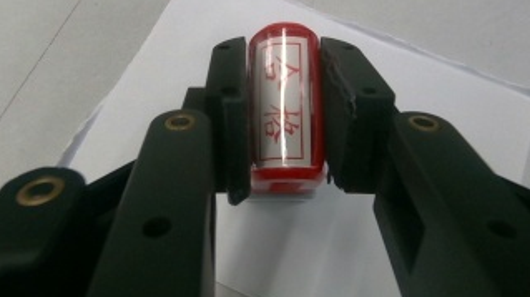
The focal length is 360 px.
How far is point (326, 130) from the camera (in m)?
0.103
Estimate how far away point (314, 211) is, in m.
0.125
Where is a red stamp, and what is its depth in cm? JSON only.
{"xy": [286, 108], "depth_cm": 10.3}
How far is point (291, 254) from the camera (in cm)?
12.0
